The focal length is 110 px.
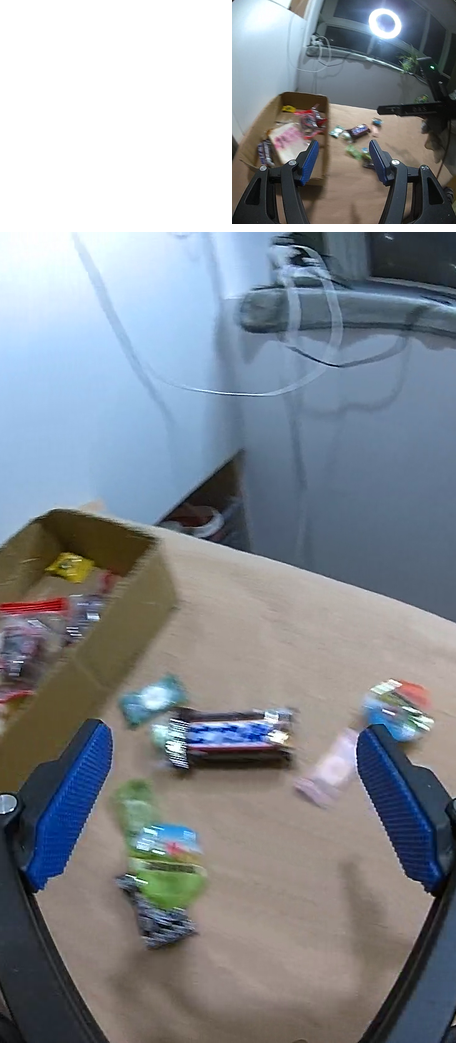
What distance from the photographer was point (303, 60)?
0.656 meters

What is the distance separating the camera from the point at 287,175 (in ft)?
0.190

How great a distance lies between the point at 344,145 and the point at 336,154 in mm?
36

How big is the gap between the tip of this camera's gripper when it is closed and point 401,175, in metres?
0.084

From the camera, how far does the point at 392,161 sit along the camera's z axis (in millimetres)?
71

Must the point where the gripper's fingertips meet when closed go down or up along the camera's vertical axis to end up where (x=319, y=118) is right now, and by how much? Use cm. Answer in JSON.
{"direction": "up", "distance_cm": 2.2}

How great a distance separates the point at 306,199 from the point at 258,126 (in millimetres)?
187

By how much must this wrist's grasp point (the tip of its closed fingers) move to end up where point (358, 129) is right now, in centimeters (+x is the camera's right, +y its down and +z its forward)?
(4.3, 1.3, 17.9)

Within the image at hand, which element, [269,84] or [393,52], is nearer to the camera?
[269,84]

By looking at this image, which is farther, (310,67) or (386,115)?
(310,67)

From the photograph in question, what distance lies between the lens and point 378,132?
343mm

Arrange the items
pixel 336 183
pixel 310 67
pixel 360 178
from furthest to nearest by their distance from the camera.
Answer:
pixel 310 67 → pixel 360 178 → pixel 336 183

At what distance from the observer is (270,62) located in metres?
0.298

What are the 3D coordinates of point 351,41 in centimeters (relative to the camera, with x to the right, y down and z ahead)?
(10.0, -97.9, 124.1)

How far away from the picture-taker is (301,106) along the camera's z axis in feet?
1.113

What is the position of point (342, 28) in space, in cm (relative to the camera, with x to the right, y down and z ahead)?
(-1.7, -112.9, 110.5)

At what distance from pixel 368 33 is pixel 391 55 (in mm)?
738

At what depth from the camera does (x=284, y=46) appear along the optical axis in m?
0.365

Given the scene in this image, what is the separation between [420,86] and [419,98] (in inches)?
4.75

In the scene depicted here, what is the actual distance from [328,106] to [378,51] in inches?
27.87

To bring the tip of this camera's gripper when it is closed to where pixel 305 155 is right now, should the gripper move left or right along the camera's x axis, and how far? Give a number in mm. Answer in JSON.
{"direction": "left", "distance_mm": 34}

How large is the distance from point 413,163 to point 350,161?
20.9 centimetres

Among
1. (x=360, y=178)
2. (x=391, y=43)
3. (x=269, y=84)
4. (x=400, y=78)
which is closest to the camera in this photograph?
(x=360, y=178)

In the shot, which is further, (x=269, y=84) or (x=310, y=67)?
(x=310, y=67)

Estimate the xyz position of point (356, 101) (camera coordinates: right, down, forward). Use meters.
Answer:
(0.105, -0.088, 0.884)

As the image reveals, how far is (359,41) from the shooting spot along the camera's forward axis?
1235 millimetres

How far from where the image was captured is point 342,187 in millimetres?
176
